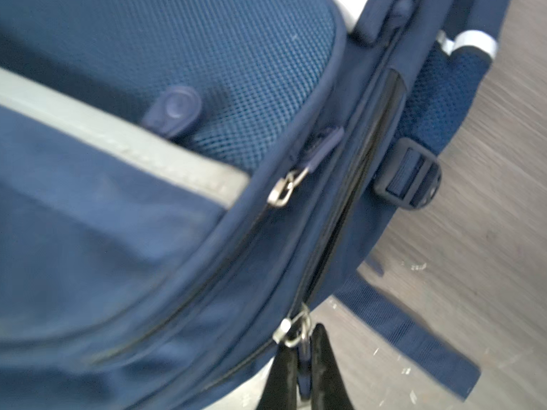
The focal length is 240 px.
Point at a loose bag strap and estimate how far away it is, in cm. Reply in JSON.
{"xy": [407, 334], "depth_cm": 17.9}
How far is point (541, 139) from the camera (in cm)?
19.2
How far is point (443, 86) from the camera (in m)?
0.152
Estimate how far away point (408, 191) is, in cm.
14.1
